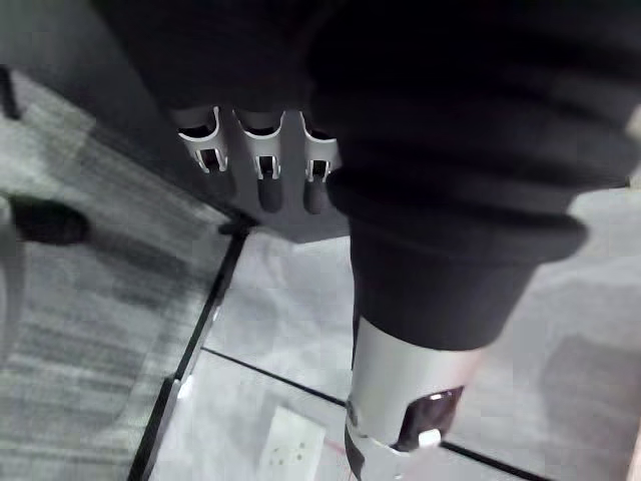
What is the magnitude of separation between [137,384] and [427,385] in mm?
682

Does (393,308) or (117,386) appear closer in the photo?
(393,308)

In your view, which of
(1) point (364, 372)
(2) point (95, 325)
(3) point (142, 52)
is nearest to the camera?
(3) point (142, 52)

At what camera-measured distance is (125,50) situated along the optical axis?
0.193 ft

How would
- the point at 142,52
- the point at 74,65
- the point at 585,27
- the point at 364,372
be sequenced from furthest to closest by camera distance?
the point at 74,65 → the point at 364,372 → the point at 142,52 → the point at 585,27

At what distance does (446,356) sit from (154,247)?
0.659m

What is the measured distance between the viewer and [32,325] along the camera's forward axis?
47.1 cm

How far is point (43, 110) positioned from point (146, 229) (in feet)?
0.789

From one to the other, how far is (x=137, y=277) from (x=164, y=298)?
2.63 inches

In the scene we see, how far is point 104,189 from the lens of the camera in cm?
54.1

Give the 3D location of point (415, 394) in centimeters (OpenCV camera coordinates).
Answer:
(2.1, 3.6, 7.4)

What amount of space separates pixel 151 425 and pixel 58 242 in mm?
385

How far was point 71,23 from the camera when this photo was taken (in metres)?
0.194

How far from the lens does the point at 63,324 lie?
0.499 metres

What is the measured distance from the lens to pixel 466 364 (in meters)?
0.069

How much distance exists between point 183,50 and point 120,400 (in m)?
0.698

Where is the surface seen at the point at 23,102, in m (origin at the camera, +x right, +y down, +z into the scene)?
(-0.480, -0.228, 0.464)

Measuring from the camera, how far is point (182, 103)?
0.068 metres

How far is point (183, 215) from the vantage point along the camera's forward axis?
0.647m

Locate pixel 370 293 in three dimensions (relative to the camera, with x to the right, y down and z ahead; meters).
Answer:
(0.009, 0.010, 0.066)

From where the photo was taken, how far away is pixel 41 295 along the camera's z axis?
478mm

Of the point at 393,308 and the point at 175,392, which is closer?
the point at 393,308

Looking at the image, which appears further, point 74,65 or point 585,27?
point 74,65
